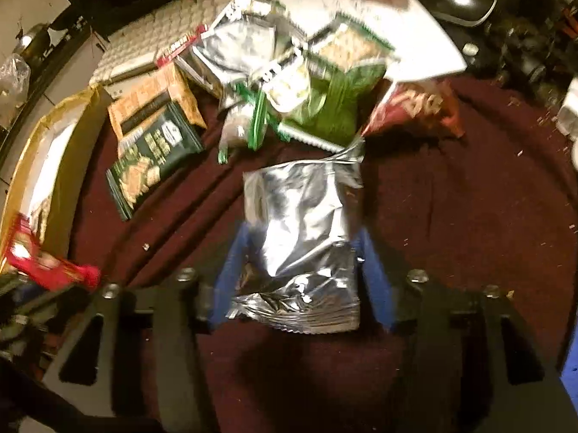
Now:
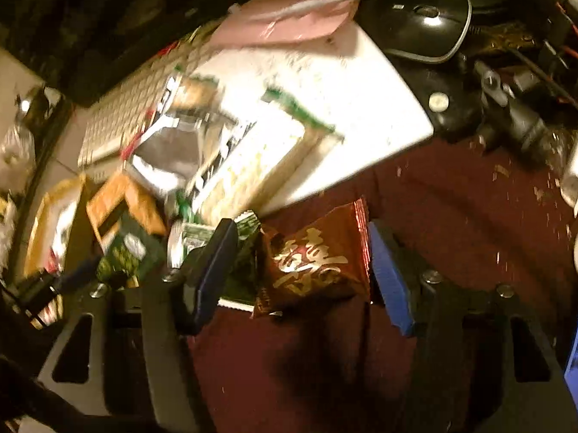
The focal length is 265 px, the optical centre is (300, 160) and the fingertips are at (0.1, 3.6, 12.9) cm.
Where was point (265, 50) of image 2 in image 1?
out of view
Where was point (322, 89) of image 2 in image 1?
[381, 26]
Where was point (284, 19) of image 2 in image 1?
out of view
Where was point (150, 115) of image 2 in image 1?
[202, 29]
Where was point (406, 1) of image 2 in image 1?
out of view
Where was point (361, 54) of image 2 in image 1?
[412, 10]
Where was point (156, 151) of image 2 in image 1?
[223, 44]
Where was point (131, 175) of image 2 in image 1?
[181, 70]
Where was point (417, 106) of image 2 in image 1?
[454, 49]
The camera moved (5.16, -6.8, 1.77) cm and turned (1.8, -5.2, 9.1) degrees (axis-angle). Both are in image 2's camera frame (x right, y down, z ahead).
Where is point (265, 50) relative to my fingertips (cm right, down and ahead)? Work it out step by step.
Same point in image 1: out of view, so can't triangulate
Depth by eye ≈ 20.3 cm
Right of the camera ≈ -2.9 cm
Down from the camera ≈ -9.0 cm
Offset = (right, down, depth) - fingertips = (-2.9, -9.0, 20.3) - (0.1, 3.6, 12.9) = (-3.0, -12.6, 7.4) cm
Would the fingertips close on that exact spot? no
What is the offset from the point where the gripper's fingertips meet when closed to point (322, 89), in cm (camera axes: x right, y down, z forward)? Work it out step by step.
Same point in image 1: (381, 26)
Lens distortion: too large to triangulate
Depth by eye ≈ 17.1 cm
Right of the camera = (x - centre x) · depth / focal length = (322 - 300) · 17.1 / 265 = 1.4 cm
Down from the camera = (y - centre y) · depth / focal length = (89 - 160) · 17.1 / 265 = -4.6 cm
Offset = (right, down, depth) - fingertips = (1.4, -4.6, 17.1) - (0.1, 3.6, 12.9) = (1.3, -8.2, 4.2) cm
Would the fingertips close on that exact spot? no
